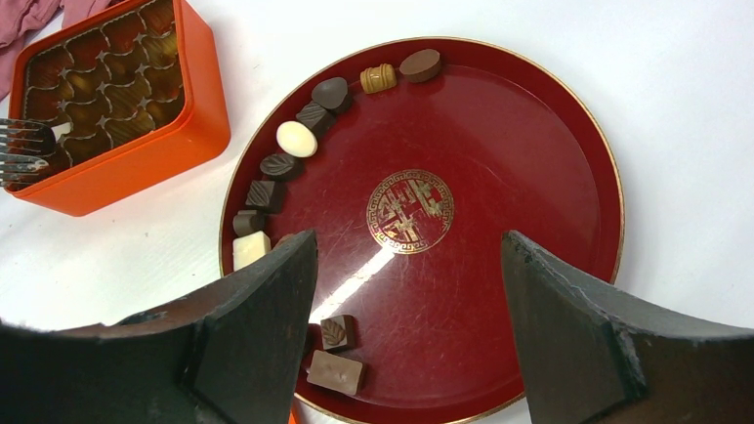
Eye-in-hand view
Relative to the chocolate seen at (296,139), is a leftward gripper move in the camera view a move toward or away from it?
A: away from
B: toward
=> B
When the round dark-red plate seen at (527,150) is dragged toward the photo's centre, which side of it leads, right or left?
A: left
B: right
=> A
